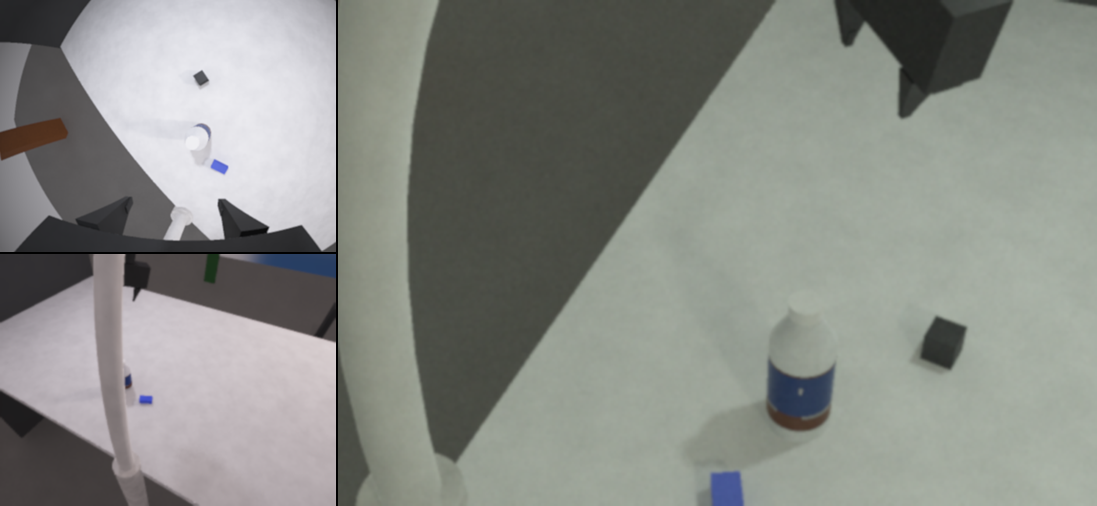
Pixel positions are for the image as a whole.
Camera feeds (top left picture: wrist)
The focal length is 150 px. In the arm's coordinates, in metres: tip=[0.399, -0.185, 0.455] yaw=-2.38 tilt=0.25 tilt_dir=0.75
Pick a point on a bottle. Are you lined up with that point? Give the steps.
Bottle: pixel (198, 134)
Spot straight below the gripper: (215, 128)
Error right in the image ≈ -0.030 m
Error up in the image ≈ 0.001 m
Image right, in the arm's axes = (cos(yaw), sin(yaw)) = (cos(-2.38), sin(-2.38)) = (-0.724, -0.690)
Image up, in the arm's axes = (-sin(yaw), cos(yaw)) = (0.690, -0.724)
Move = error right × image right + error up × image up = -0.030 × (-0.724, -0.690) + 0.001 × (0.690, -0.724) = (0.022, 0.020) m
Target = tip + move = (0.399, -0.185) + (0.022, 0.020) = (0.421, -0.165) m
Length of the move = √(0.022² + 0.020²) = 0.030 m
Lined up (within 0.02 m)? 0.030 ≥ 0.02, so no
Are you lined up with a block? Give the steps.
Block: pixel (219, 166)
Spot straight below the gripper: (215, 128)
Error right in the image ≈ 0.022 m
Error up in the image ≈ -0.116 m
Image right, in the arm's axes = (cos(yaw), sin(yaw)) = (cos(-2.38), sin(-2.38)) = (-0.724, -0.690)
Image up, in the arm's axes = (-sin(yaw), cos(yaw)) = (0.690, -0.724)
Move = error right × image right + error up × image up = 0.022 × (-0.724, -0.690) + (-0.116) × (0.690, -0.724) = (-0.096, 0.069) m
Target = tip + move = (0.399, -0.185) + (-0.096, 0.069) = (0.303, -0.116) m
Length of the move = √((-0.096)² + 0.069²) = 0.118 m
Lined up (within 0.02 m)? 0.118 ≥ 0.02, so no
